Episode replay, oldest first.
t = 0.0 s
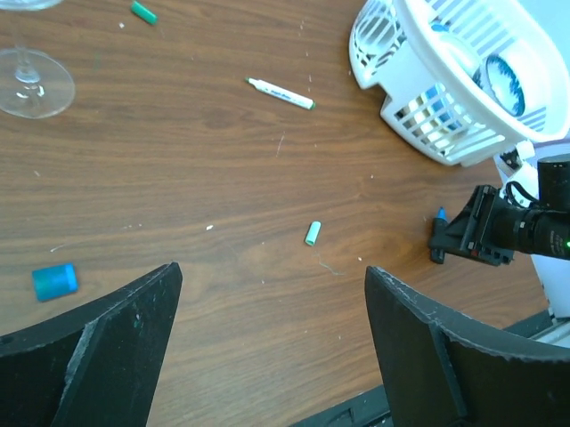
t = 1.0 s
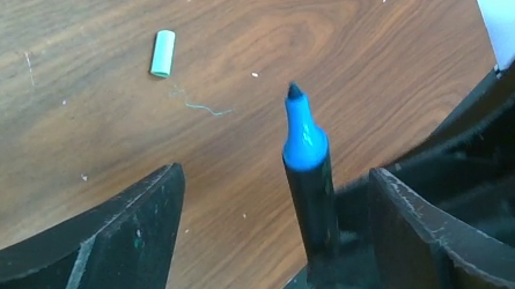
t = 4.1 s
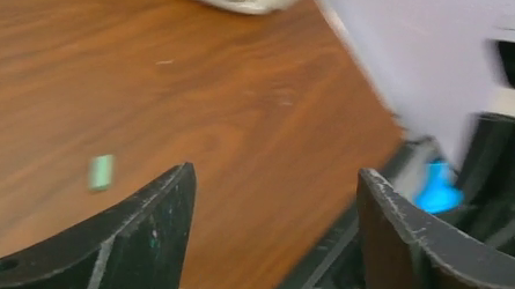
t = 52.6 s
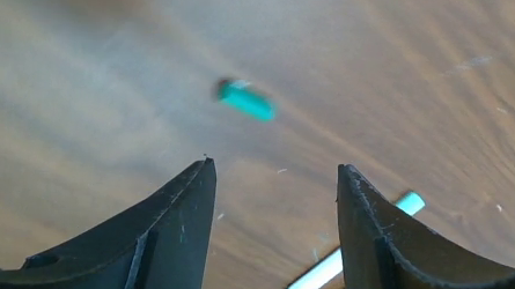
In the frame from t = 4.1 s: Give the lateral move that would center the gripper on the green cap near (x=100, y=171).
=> Around 178mm left.
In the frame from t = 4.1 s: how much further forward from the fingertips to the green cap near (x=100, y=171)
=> 153mm more.
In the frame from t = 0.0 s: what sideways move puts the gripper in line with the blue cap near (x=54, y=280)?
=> Something like 196mm left.
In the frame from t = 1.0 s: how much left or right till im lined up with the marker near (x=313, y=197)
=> Looks like 13mm right.
